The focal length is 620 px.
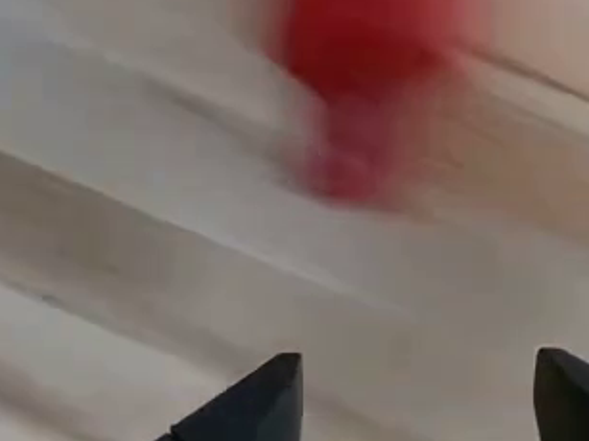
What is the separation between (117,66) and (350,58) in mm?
81

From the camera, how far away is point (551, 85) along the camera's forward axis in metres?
0.198

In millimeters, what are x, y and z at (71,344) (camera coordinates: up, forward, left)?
(-44, 226, 78)

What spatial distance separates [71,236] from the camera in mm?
229

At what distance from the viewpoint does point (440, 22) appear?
20.6cm

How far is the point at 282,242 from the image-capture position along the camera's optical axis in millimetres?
213

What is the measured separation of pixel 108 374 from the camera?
0.223 metres

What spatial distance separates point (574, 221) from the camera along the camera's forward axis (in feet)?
0.636

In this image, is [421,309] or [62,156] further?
[62,156]

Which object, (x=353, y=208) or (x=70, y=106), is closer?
(x=353, y=208)

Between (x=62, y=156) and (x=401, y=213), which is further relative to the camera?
(x=62, y=156)

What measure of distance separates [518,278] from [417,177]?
0.155 feet

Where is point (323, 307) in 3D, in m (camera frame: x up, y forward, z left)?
(-0.030, 0.209, -0.010)

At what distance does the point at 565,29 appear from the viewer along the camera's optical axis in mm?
198

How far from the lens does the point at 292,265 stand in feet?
0.696

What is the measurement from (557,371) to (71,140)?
190mm

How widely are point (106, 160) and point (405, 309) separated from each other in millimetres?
116

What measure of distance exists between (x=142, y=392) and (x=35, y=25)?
5.31 inches

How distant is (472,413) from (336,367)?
48 mm

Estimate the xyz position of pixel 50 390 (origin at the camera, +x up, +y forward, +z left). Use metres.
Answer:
(-0.061, 0.227, 0.086)

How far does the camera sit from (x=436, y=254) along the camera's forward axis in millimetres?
202
